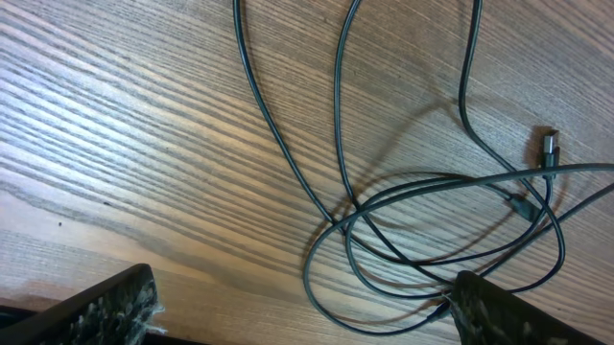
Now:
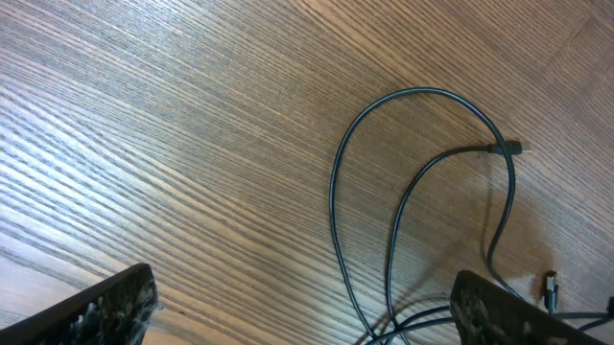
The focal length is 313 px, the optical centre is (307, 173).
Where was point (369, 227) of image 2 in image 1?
[304, 80]
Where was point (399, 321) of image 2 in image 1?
[361, 202]
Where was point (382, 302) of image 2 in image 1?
[338, 180]
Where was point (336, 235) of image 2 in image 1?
[258, 92]
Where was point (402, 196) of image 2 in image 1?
[340, 32]
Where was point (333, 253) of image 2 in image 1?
[262, 118]
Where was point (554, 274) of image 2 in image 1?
[554, 133]
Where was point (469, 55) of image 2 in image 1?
out of view
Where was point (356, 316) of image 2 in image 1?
[308, 199]
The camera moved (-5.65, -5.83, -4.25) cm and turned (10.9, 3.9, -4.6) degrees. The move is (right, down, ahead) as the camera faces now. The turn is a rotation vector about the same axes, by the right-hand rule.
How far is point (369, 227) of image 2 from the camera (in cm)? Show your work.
Match in image 1: (304, 80)
Lens distortion: small
With the camera's turn undone = (304, 80) rotated by (-10.9, -3.9, 4.6) degrees = (288, 141)
Shift in y = 141 - 227 = -86 px
Pixels from centre = 141 - 173 = -32 px
Depth = (focal length × move down - pixels from centre × move ahead) / shift = (313 × (-5.83) - (-32) × (-4.25)) / (-86) = (-1824.79 - 136) / (-86) = -1960.79 / (-86) = 22.8 cm
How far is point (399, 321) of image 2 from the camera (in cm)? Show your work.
Match in image 1: (361, 202)
Lens distortion: small
With the camera's turn undone = (361, 202) rotated by (-10.9, -3.9, 4.6) degrees = (336, 267)
Shift in x = 336 - 399 = -63 px
Pixels from centre = 336 - 307 = 29 px
Depth = (focal length × move right - pixels from centre × move ahead) / shift = (313 × (-5.65) - 29 × (-4.25)) / (-63) = (-1768.45 - (-123.25)) / (-63) = -1645.2 / (-63) = 26.1 cm
